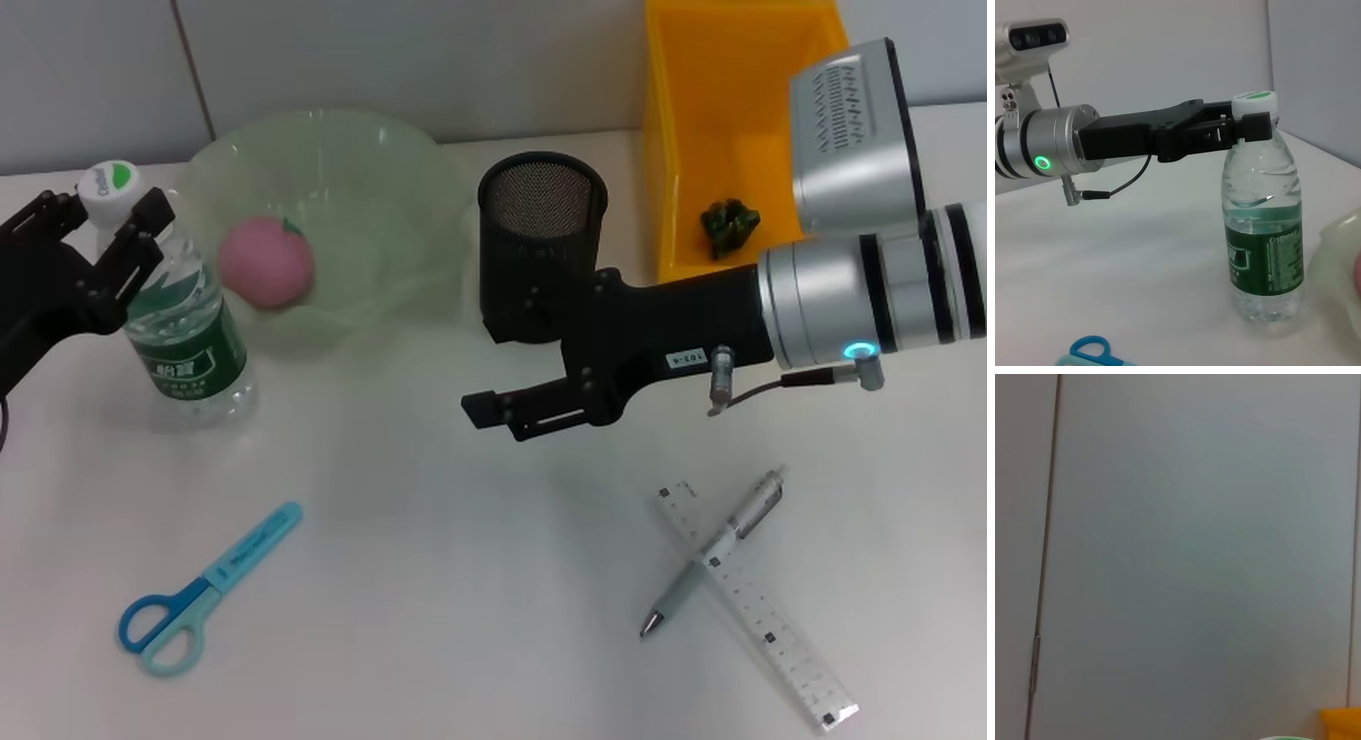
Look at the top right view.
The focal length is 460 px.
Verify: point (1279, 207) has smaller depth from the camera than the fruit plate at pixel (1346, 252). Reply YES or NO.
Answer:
YES
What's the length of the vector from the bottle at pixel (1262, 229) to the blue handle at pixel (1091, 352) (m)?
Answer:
About 0.179 m apart.
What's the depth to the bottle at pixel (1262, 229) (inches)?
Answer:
The depth is 13.1 in.
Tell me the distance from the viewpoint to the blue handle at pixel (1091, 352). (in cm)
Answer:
It's roughly 38.5 cm from the lens.
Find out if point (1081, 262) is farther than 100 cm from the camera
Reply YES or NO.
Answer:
NO
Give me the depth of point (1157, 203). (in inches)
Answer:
24.1 in or so.
